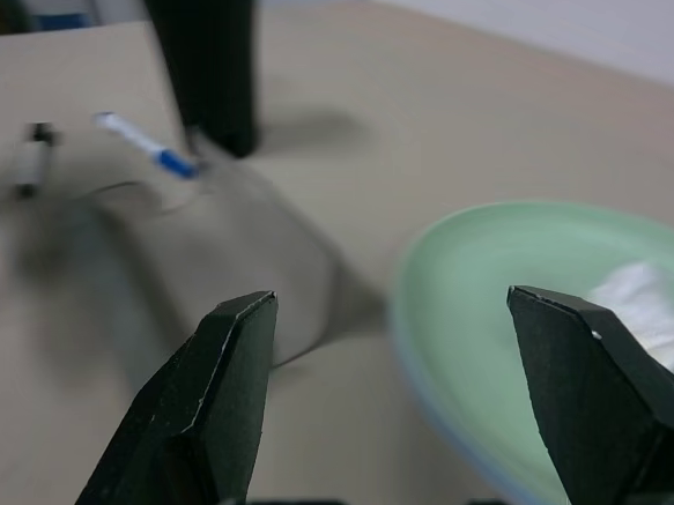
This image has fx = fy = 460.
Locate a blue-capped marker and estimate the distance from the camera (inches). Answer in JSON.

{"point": [145, 145], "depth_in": 13}

